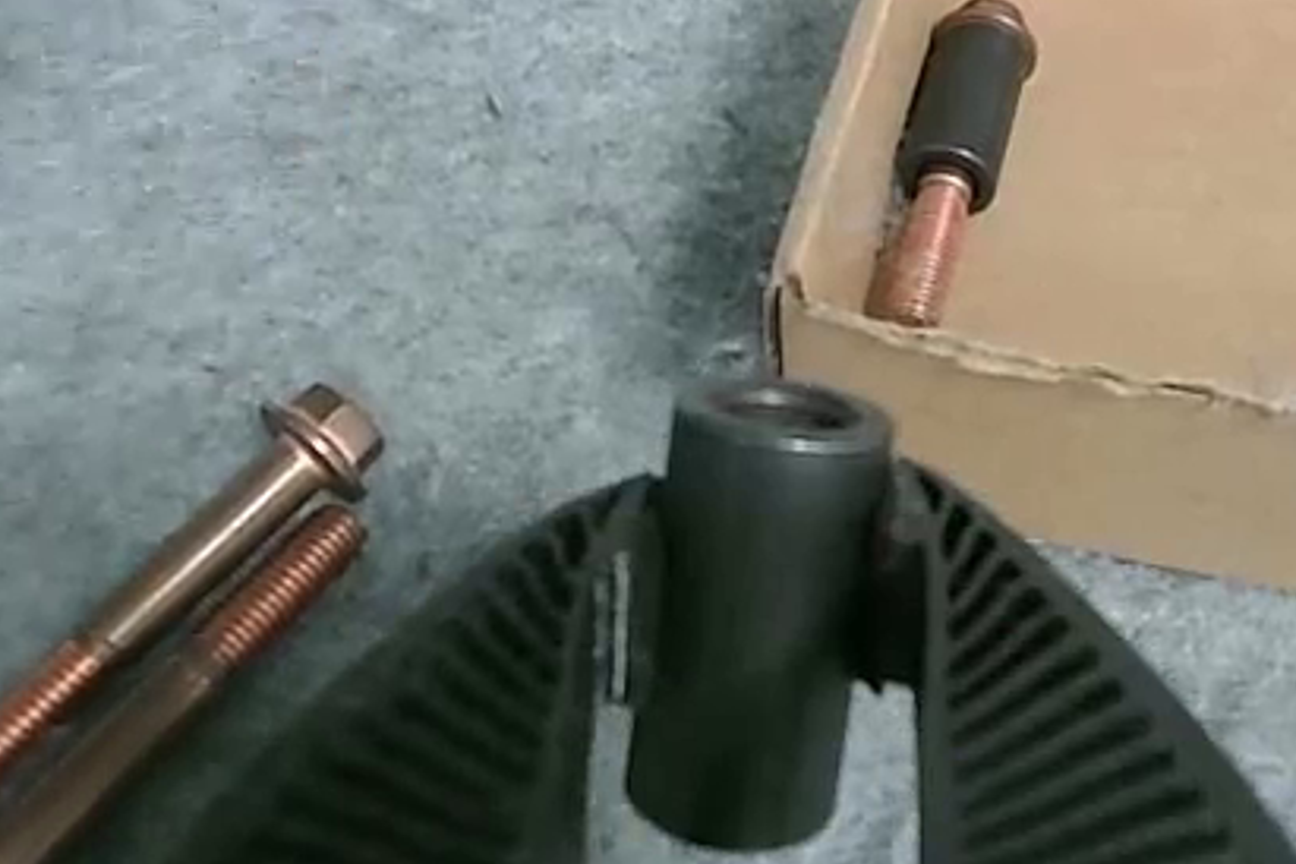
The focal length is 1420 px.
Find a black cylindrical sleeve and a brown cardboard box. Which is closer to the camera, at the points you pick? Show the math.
Black cylindrical sleeve: pixel (752, 663), depth ≈ 10.9 cm
Brown cardboard box: pixel (1272, 474), depth ≈ 18.5 cm
Comparison: 10.9 < 18.5
Closer: black cylindrical sleeve
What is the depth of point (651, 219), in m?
0.257
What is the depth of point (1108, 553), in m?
0.211
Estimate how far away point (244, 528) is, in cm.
20.5
